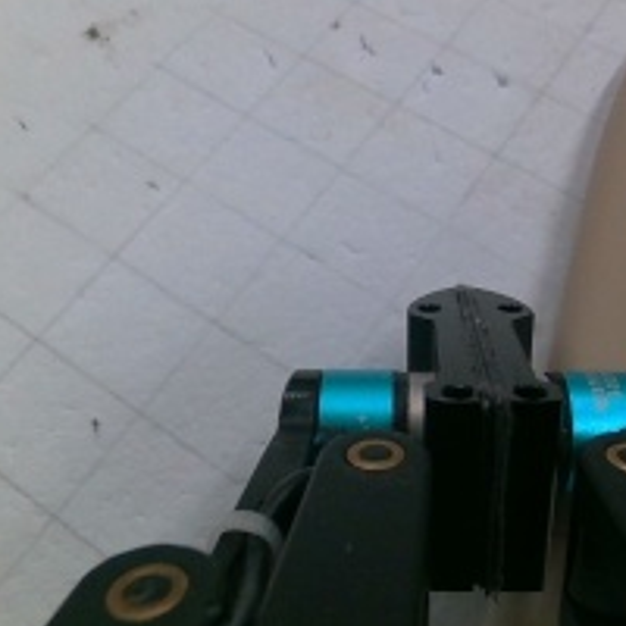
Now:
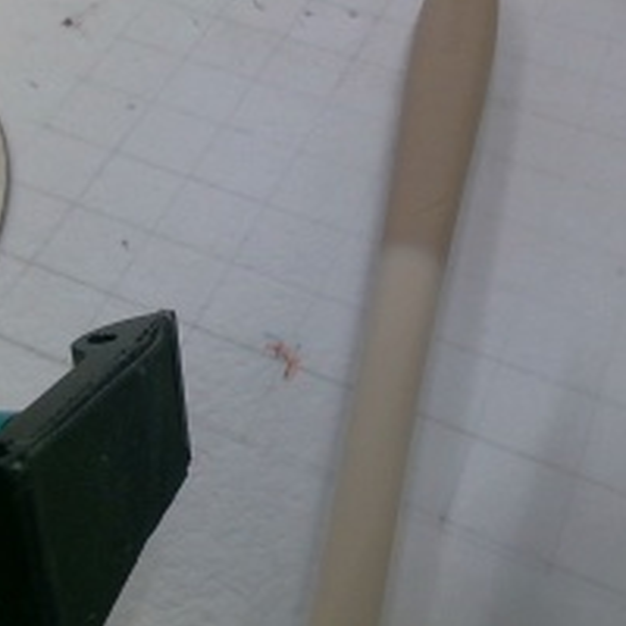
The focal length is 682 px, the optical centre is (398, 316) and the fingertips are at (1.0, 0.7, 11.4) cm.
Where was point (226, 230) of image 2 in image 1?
[256, 431]
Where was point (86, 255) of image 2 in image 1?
[33, 435]
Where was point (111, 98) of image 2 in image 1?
[127, 165]
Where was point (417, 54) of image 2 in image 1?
[603, 170]
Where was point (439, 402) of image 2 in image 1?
out of view
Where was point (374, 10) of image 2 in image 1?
[535, 80]
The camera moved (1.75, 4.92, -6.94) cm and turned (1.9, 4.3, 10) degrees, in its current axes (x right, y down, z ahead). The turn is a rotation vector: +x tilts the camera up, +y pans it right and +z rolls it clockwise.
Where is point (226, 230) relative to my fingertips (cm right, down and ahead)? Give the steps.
Same point in image 1: (256, 431)
Lens distortion: small
Corrected for the turn = (256, 431) rotated by (-1.9, -4.3, -10) degrees = (226, 485)
Disparity in y = 485 - 230 = 255 px
Pixels from centre = 485 - 316 = 169 px
Depth = (focal length × move down - pixels from centre × move ahead) / disparity = (682 × 4.92 - 169 × (-6.94)) / 255 = (3355.44 - (-1172.86)) / 255 = 4528.3 / 255 = 17.8 cm
Right of the camera = (x - centre x) × depth / focal length = (226 - 398) × 17.8 / 682 = -4.5 cm
Down from the camera = (y - centre y) × depth / focal length = (230 - 316) × 17.8 / 682 = -2.2 cm
From the fingertips = (right, down, depth) - fingertips = (-4.5, -2.2, 17.8) - (1.0, 0.7, 11.4) = (-5.5, -2.9, 6.4) cm
Between the fingers? no
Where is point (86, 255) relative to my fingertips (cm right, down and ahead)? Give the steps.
Same point in image 1: (33, 435)
Lens distortion: small
Corrected for the turn = (33, 435) rotated by (-1.9, -4.3, -10) degrees = (-9, 534)
Disparity in y = 534 - 255 = 279 px
Pixels from centre = 534 - 316 = 218 px
Depth = (focal length × move down - pixels from centre × move ahead) / disparity = (682 × 4.92 - 218 × (-6.94)) / 279 = (3355.44 - (-1512.92)) / 279 = 4868.36 / 279 = 17.4 cm
Right of the camera = (x - centre x) × depth / focal length = (86 - 398) × 17.4 / 682 = -8.0 cm
Down from the camera = (y - centre y) × depth / focal length = (255 - 316) × 17.4 / 682 = -1.6 cm
From the fingertips = (right, down, depth) - fingertips = (-8.0, -1.6, 17.4) - (1.0, 0.7, 11.4) = (-9.0, -2.3, 6.0) cm
Between the fingers? no
